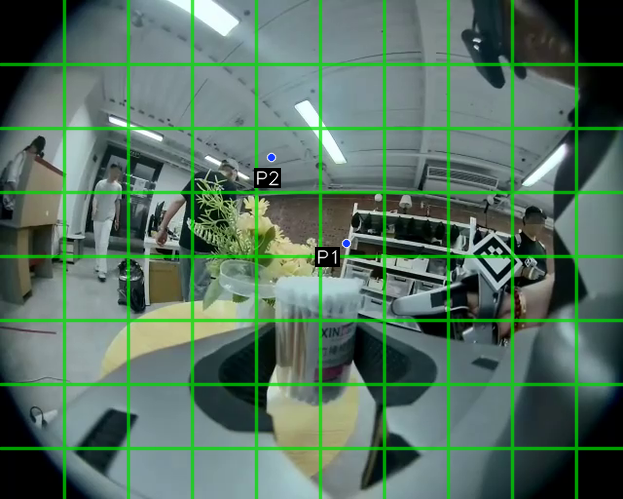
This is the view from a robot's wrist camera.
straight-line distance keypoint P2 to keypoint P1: 2.60 meters
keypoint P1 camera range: 3.20 meters
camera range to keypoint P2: 2.95 meters
